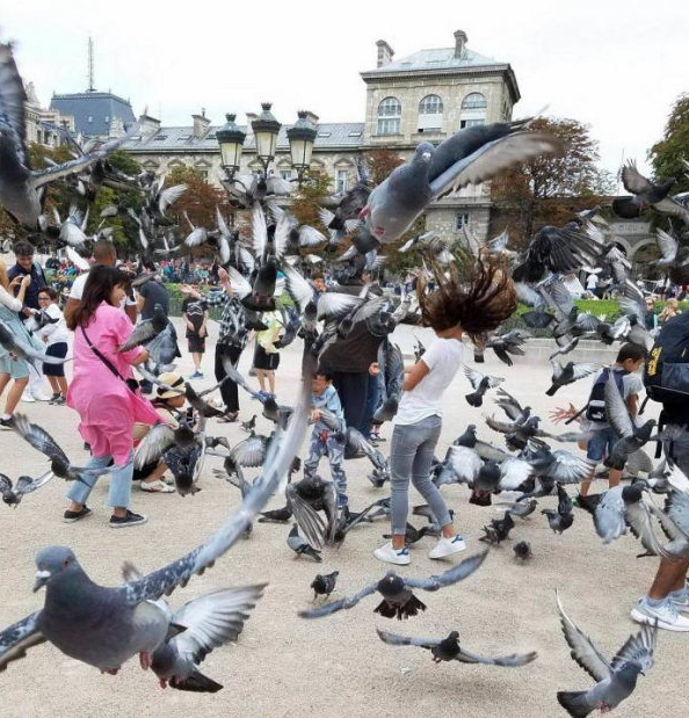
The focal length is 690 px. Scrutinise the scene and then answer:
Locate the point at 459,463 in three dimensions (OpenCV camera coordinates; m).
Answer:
(0.82, 0.74, 4.84)

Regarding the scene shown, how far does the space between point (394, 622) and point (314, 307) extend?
2.79 metres

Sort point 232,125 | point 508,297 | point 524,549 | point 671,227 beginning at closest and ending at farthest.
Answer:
point 508,297 → point 524,549 → point 671,227 → point 232,125

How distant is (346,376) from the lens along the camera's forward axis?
6124 millimetres

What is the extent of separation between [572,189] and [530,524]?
43618mm

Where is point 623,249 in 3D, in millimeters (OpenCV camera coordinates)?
(2942, -1150, 7226)

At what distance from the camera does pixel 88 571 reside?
4404mm

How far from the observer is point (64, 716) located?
2.98 metres

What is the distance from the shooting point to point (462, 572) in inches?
133

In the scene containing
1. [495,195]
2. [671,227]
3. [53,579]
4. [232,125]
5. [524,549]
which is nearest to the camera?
[53,579]

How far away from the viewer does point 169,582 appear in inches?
82.2

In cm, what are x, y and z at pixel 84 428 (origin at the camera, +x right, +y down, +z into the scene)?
(-195, 52, 514)

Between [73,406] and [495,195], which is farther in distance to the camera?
[495,195]

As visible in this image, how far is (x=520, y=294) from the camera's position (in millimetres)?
6247

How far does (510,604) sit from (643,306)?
365 cm

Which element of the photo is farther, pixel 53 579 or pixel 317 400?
pixel 317 400

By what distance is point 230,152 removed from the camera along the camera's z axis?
992 cm

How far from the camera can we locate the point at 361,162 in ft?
25.9

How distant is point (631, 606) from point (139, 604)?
335 cm

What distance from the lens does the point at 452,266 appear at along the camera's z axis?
4.67 m

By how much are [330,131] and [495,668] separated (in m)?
71.5

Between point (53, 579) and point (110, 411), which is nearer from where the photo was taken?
point (53, 579)

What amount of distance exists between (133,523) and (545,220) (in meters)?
45.5
